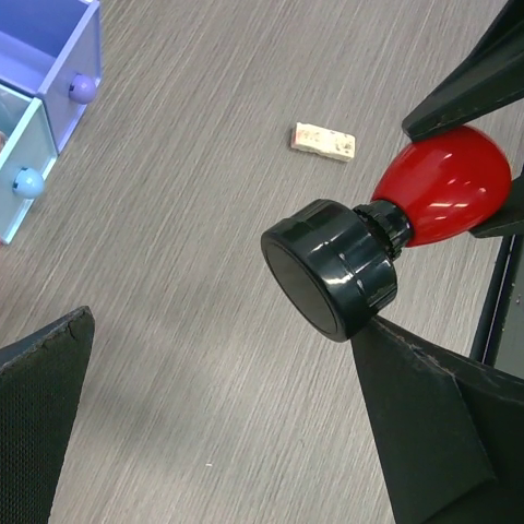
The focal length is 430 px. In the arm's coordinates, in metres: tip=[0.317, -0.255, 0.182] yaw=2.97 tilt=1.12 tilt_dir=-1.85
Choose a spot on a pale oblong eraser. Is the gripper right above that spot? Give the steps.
Pale oblong eraser: pixel (311, 139)
Going straight down, the gripper lands at: (177, 341)
Error right in the image ≈ 0.105 m
Error up in the image ≈ 0.165 m
Image right, in the arm's axes = (cos(yaw), sin(yaw)) = (cos(2.97), sin(2.97)) = (-0.985, 0.171)
Image up, in the arm's axes = (-sin(yaw), cos(yaw)) = (-0.171, -0.985)
Move = error right × image right + error up × image up = 0.105 × (-0.985, 0.171) + 0.165 × (-0.171, -0.985) = (-0.132, -0.145) m
New position = tip + move = (0.317, -0.255) + (-0.132, -0.145) = (0.185, -0.400) m
Distance to move = √((-0.132)² + (-0.145)²) = 0.196 m
Lined up (within 0.02 m)? 0.196 ≥ 0.02, so no
